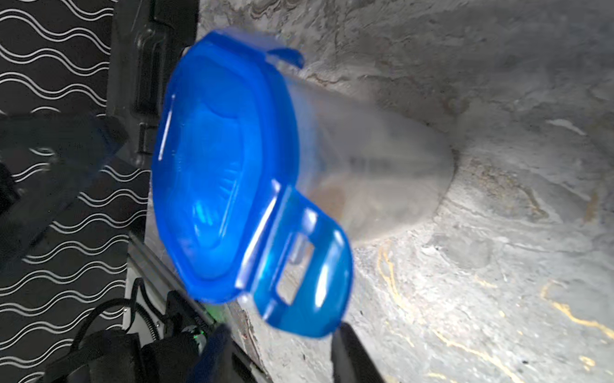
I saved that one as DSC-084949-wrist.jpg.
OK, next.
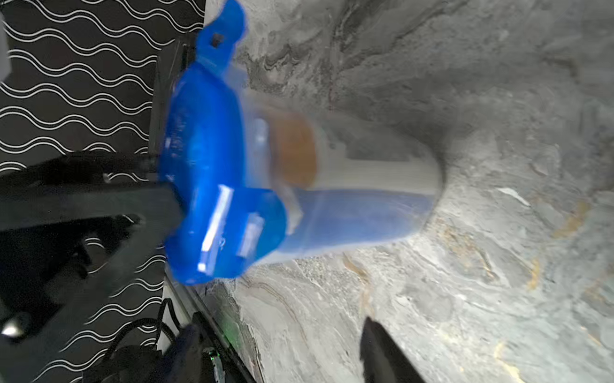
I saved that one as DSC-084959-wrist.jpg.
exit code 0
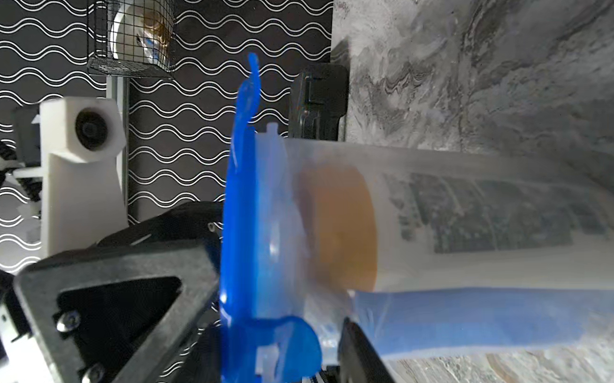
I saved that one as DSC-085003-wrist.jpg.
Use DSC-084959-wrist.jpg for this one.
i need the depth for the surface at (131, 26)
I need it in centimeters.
51.8
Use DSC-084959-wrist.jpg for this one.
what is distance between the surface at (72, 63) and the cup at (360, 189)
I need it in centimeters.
56.3
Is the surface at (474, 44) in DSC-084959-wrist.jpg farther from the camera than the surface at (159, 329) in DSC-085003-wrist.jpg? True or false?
true
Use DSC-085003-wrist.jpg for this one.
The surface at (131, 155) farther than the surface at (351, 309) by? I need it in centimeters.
47.9
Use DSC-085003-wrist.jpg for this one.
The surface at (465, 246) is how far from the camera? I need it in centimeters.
10.2
